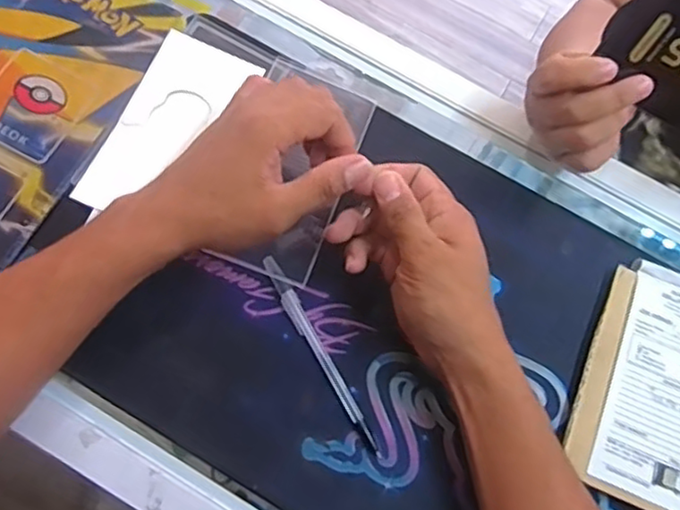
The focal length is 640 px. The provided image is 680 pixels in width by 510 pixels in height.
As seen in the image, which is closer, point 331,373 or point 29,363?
point 29,363

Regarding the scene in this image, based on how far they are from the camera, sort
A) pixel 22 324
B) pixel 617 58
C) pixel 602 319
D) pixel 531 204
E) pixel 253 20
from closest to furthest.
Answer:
pixel 22 324
pixel 617 58
pixel 602 319
pixel 531 204
pixel 253 20

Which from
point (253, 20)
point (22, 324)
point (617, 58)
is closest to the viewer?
point (22, 324)

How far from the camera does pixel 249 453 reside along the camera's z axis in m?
0.43

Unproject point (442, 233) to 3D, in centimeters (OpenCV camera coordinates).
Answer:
(6.4, -1.3, 41.1)

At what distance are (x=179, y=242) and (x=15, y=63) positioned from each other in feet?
0.76

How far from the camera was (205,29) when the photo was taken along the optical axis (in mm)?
519

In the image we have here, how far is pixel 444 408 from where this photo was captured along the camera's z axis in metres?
0.45

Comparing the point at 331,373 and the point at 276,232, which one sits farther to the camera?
the point at 331,373

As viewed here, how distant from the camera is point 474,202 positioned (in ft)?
1.73

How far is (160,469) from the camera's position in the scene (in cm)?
41.4

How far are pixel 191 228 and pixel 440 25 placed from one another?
1699 mm

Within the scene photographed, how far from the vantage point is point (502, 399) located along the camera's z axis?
392mm

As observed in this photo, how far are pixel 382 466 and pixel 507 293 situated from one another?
161mm

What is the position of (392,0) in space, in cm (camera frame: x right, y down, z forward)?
(15.5, -76.3, 194.1)

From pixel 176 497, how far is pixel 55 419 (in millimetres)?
93

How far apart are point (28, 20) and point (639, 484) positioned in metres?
0.57

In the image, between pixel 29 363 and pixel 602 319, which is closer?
pixel 29 363

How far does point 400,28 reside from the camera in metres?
1.87

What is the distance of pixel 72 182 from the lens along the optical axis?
45.2 centimetres

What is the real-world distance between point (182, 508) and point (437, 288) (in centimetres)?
21.4

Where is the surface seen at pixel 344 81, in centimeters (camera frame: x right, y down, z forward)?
(0.4, -14.0, 52.2)

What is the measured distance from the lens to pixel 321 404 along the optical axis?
0.44 meters
